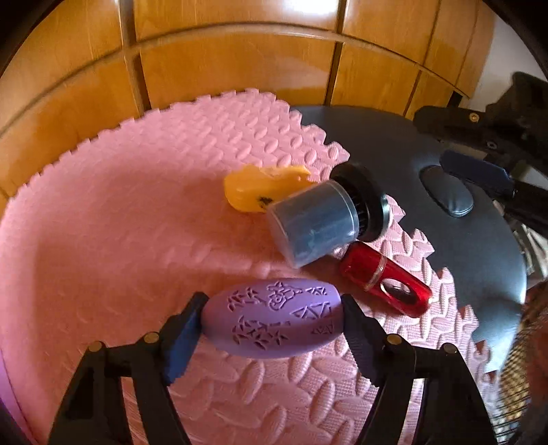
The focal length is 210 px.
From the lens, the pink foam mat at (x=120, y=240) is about 5.4 inches away.
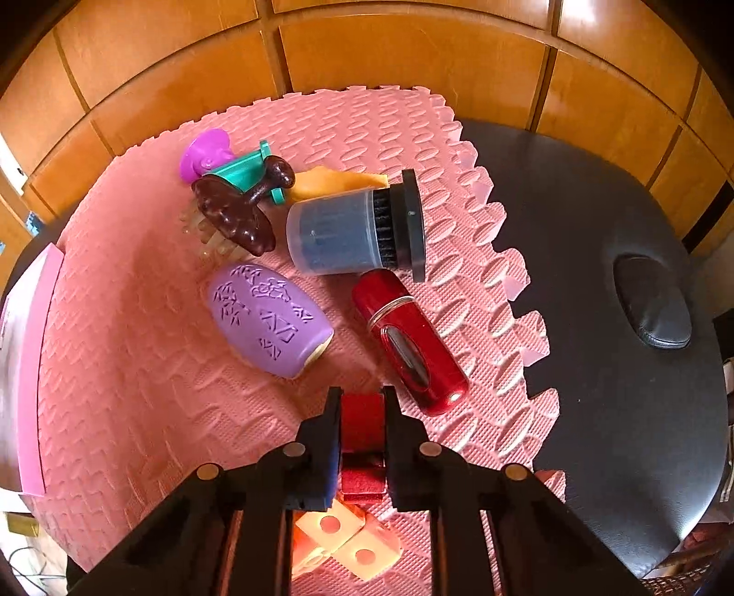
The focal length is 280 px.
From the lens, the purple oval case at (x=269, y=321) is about 4.7 inches away.
